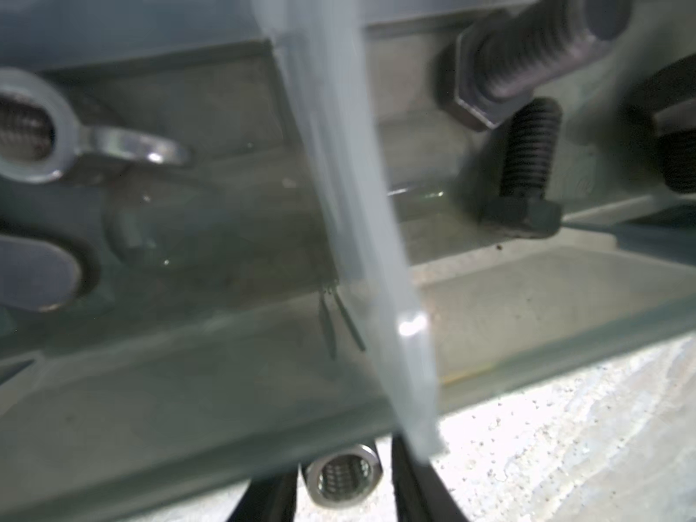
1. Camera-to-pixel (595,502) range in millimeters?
134
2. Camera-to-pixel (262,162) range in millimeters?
72
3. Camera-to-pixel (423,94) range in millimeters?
77
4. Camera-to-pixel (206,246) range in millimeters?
75
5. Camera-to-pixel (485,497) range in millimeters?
119
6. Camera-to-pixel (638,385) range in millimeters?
122
